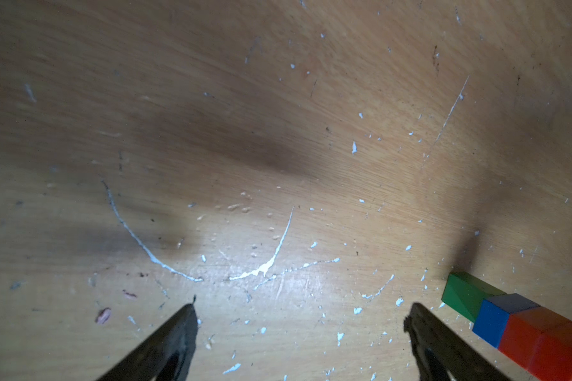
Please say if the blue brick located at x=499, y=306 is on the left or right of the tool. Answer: I'm going with right.
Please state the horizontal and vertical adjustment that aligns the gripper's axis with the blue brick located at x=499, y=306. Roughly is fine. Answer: You'd move 17 cm to the right and 8 cm down.
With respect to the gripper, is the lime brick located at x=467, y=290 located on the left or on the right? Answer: Right, as far as I can tell.
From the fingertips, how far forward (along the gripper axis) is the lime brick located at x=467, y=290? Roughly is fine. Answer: The lime brick located at x=467, y=290: 9 cm.
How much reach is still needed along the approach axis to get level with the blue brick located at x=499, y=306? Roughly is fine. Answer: Estimated 6 cm.
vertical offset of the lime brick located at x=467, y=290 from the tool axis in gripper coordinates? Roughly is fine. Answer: The up/down offset of the lime brick located at x=467, y=290 from the tool axis, in the gripper frame, is 9 cm down.
